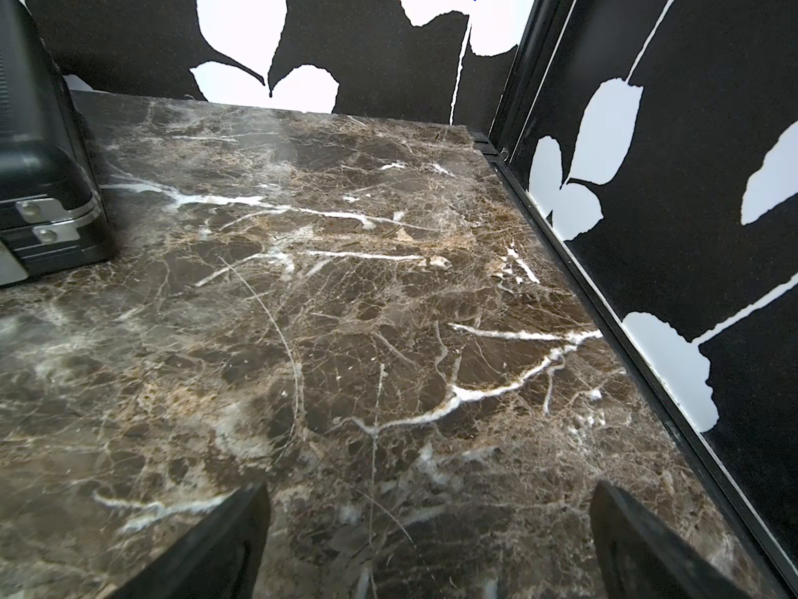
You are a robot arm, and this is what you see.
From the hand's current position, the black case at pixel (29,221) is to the left.
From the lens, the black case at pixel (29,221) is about six inches away.
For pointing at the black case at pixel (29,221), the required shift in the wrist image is up.
